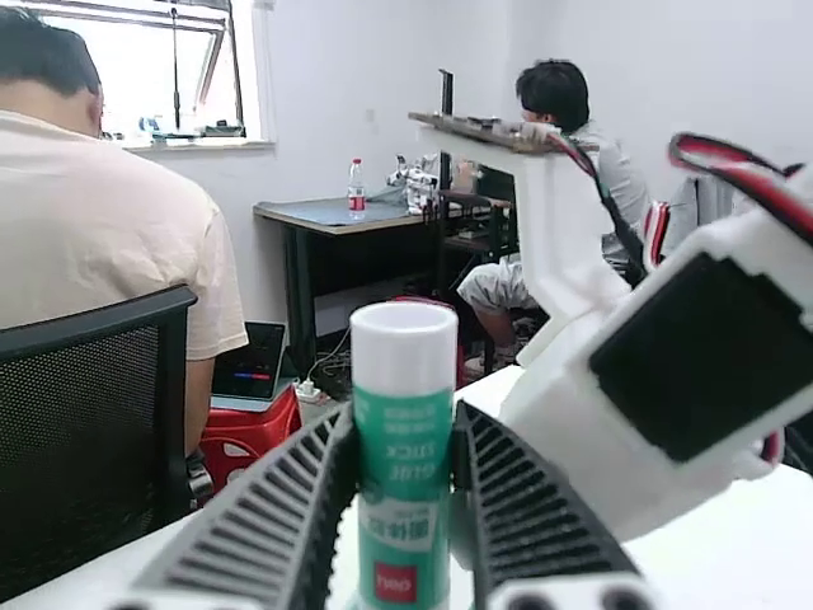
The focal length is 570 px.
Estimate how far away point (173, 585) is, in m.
0.077
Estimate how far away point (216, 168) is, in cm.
216.8
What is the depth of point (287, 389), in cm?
132.8
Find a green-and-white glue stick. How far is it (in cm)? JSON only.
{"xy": [404, 459], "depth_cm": 10.9}
